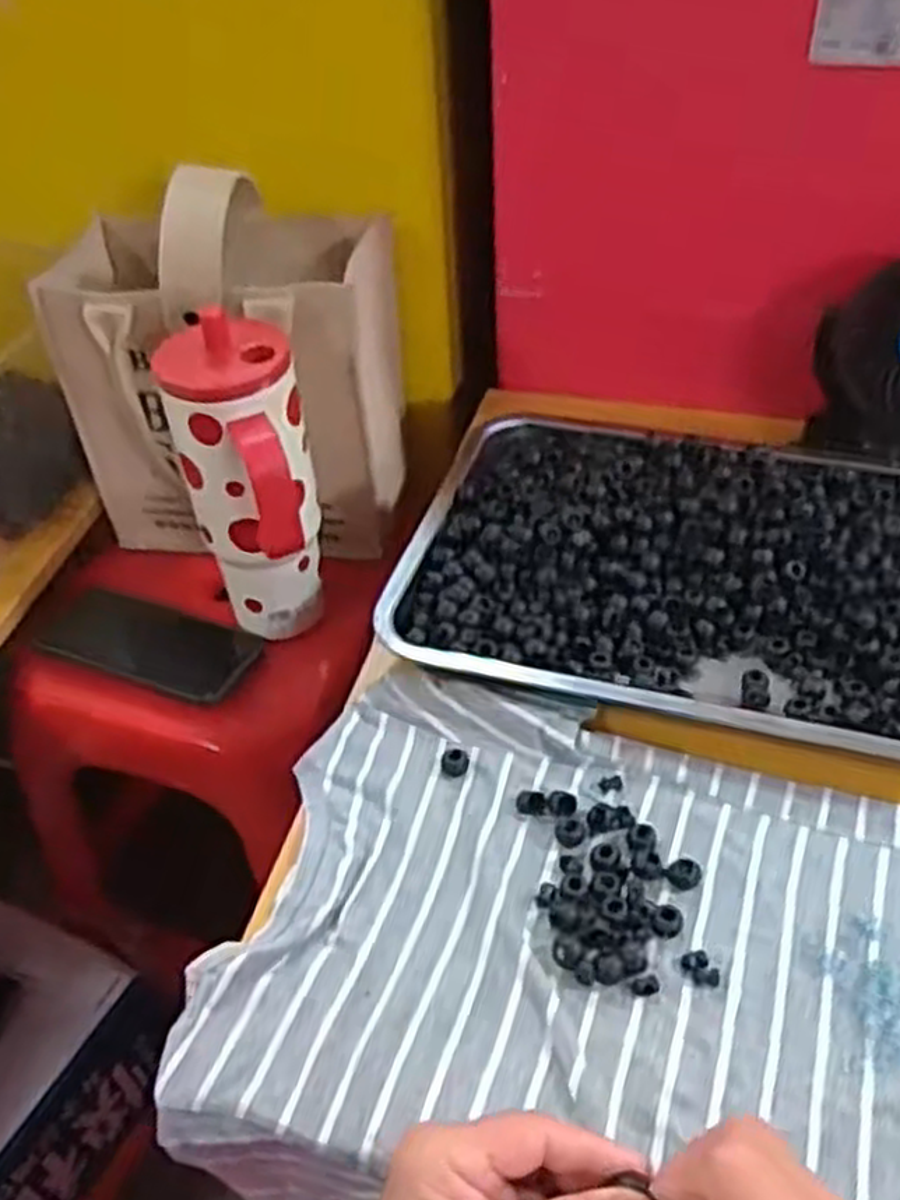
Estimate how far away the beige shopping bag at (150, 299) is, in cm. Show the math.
Endpoints: (199, 164), (199, 553)
Real size ≈ 29.2 cm
Size in pixels = 553 - 164 = 389 px
Focal length ≈ 1030 px
Depth = focal length × real size / size in pixels = 1030 × 29.2 / 389 = 77.3 cm
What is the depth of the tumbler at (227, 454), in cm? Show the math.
Endpoints: (207, 308), (297, 636)
Real size ≈ 22.9 cm
Size in pixels = √((297 - 207)² + (636 - 308)²) = 340 px
Depth = focal length × real size / size in pixels = 1030 × 22.9 / 340 = 69.4 cm
